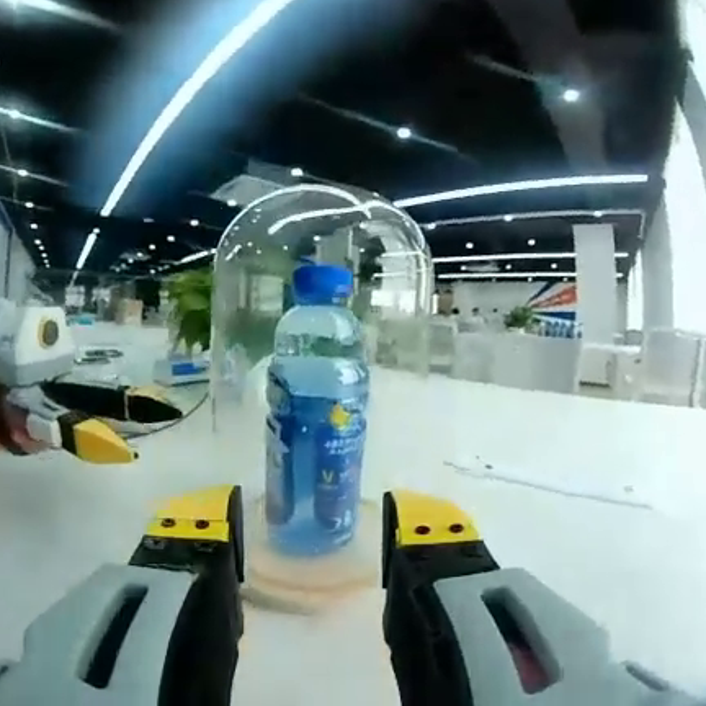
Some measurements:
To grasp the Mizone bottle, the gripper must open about 0.06 metres.
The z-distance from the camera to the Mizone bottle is 0.21 metres.
